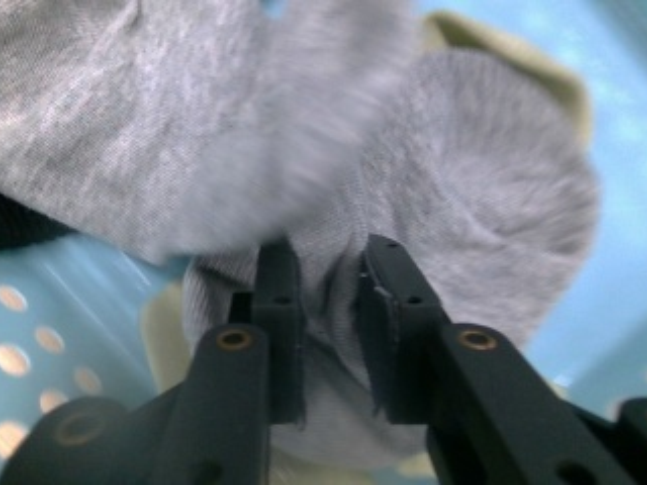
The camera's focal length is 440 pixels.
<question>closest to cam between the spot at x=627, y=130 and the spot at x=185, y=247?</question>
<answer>the spot at x=185, y=247</answer>
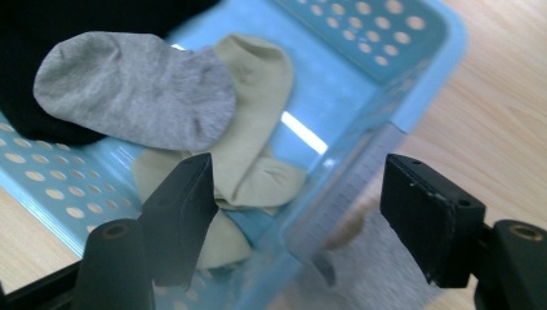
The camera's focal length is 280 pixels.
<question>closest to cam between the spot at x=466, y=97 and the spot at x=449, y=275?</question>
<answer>the spot at x=449, y=275</answer>
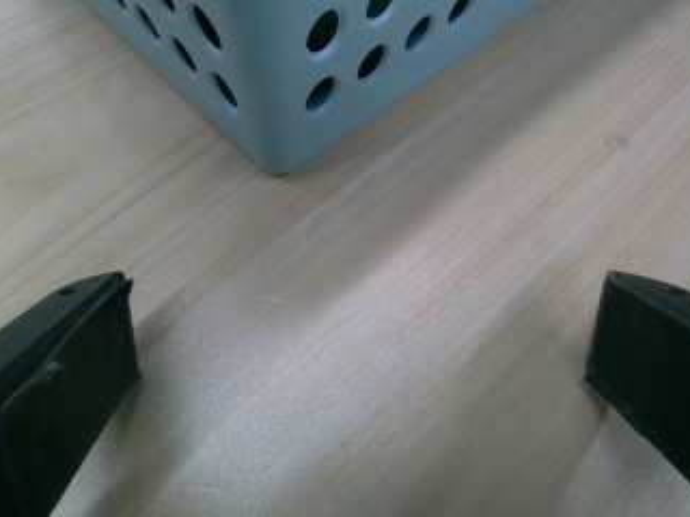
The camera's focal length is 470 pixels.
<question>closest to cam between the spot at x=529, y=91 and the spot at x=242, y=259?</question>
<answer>the spot at x=242, y=259</answer>
